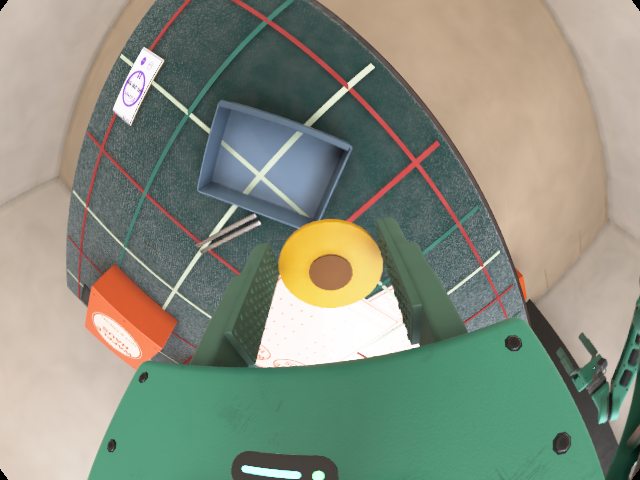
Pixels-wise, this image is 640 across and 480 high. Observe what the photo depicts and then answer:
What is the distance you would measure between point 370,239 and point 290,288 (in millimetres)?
60

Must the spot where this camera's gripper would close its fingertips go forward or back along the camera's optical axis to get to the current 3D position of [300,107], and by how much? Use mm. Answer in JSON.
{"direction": "forward", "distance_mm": 210}

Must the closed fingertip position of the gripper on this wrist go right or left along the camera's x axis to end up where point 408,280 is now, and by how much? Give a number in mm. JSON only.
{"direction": "right", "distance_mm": 28}

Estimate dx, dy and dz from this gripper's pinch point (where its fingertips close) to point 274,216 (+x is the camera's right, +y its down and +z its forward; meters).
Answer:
(-0.080, -0.040, 0.249)

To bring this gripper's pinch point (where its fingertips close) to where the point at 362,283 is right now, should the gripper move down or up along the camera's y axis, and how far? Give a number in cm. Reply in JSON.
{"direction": "down", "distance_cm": 2.7}

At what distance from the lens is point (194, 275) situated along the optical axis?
529 mm

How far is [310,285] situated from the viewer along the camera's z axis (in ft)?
0.482

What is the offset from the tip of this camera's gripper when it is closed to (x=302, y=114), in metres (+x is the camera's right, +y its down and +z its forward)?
(-0.033, -0.213, 0.216)

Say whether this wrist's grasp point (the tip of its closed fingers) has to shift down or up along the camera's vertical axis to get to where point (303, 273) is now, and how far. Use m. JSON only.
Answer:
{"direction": "down", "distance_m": 0.020}

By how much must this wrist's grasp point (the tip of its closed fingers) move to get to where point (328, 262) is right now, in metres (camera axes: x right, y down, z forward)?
(0.002, 0.012, -0.010)

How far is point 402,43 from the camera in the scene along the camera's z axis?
0.806m

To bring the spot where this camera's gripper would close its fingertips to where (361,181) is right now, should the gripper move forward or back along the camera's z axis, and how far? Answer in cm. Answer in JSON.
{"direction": "forward", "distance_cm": 27.1}

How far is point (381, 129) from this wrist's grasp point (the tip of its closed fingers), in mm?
313

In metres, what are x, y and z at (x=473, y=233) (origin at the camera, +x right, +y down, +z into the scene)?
(0.348, -0.015, 0.460)

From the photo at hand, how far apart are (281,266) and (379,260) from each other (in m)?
0.059

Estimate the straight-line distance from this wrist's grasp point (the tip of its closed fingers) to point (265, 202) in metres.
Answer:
0.310

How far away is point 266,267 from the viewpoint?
0.126m

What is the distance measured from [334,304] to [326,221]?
6.0 cm

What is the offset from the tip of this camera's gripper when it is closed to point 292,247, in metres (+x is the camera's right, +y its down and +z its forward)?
(-0.019, 0.004, -0.011)

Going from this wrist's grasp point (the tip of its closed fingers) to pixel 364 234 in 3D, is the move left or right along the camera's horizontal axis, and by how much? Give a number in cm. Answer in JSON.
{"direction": "right", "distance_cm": 2.1}
